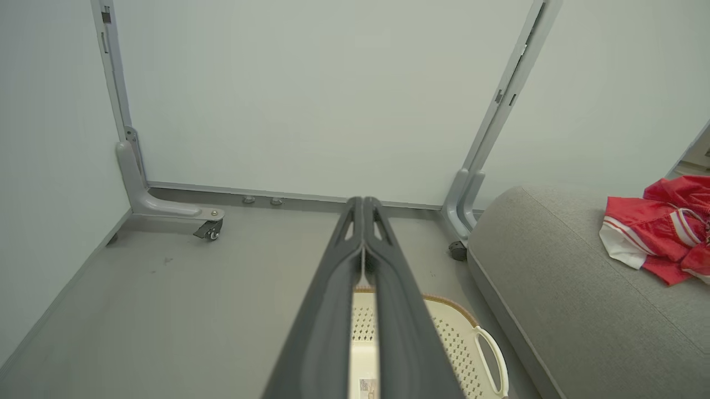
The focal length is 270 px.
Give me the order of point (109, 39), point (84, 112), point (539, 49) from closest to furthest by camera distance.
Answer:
point (84, 112) → point (109, 39) → point (539, 49)

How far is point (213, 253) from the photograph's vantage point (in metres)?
0.689

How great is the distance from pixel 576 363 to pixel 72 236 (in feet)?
2.904

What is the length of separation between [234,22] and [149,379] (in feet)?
2.335

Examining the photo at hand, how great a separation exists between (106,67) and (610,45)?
124.8cm

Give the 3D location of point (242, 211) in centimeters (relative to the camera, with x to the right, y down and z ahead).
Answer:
(-35.2, 6.5, 84.9)

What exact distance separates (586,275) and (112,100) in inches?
37.12

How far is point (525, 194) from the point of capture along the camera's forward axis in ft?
2.041

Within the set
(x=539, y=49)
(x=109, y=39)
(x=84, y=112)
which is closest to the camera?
(x=84, y=112)

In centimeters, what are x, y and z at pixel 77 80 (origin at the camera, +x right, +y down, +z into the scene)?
(-46.6, -18.6, 42.8)

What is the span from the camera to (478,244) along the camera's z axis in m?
0.697

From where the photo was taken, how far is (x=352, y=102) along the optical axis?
0.723 metres

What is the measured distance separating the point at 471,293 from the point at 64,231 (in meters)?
0.900

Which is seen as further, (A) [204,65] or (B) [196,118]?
(B) [196,118]

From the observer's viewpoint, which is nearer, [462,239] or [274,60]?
[274,60]

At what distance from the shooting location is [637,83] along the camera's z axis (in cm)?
81.7

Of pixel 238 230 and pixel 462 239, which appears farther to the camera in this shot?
pixel 462 239

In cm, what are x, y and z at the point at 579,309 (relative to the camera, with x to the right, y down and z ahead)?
(37.3, 19.8, 43.5)

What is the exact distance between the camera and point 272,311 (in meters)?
0.590

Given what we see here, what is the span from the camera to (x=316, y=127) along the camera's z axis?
0.742 meters

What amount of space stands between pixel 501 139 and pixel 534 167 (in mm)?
196

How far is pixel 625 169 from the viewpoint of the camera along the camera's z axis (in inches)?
40.09

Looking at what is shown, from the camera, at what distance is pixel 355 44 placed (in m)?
0.650
